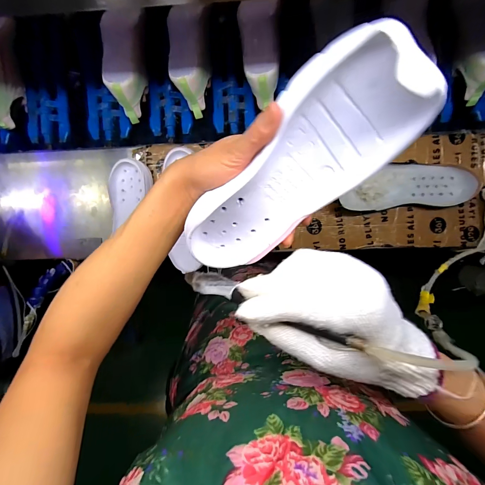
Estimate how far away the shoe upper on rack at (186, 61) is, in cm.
54.4
